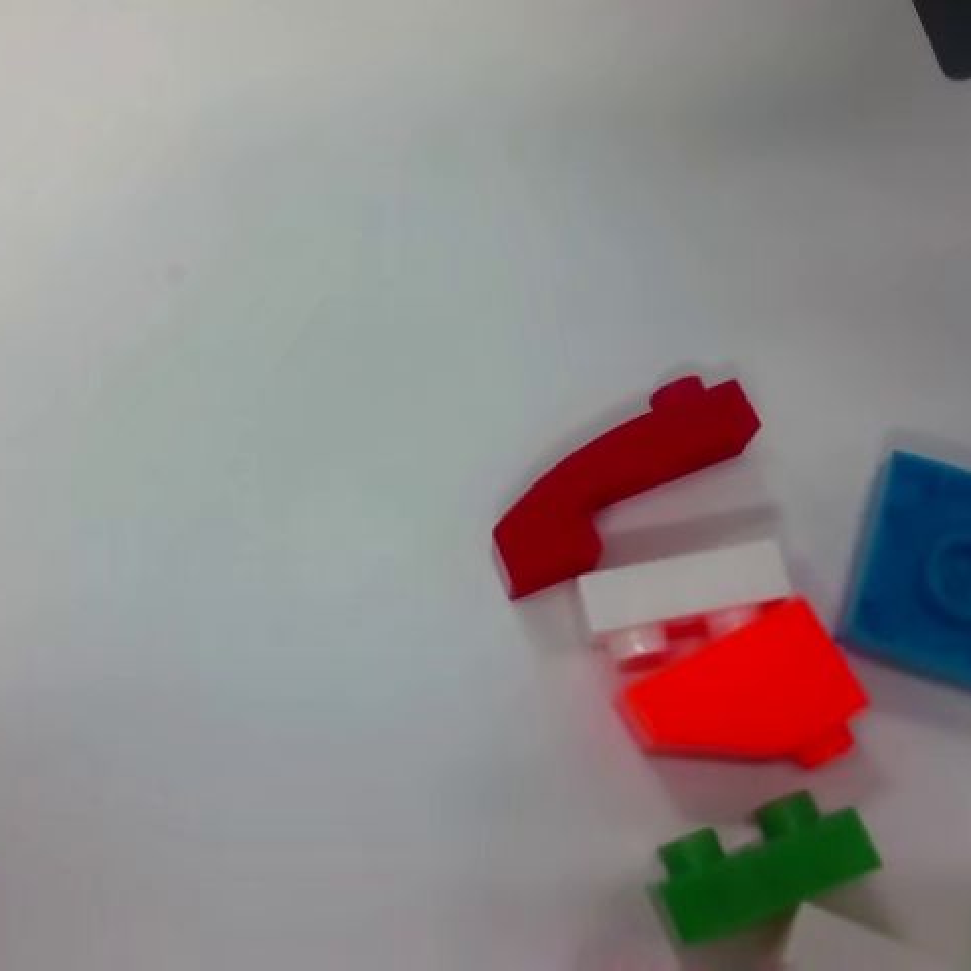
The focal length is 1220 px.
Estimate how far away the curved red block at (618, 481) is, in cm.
19.9
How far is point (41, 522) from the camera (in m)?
0.221
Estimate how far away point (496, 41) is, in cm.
24.0
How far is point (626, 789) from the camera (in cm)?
19.8
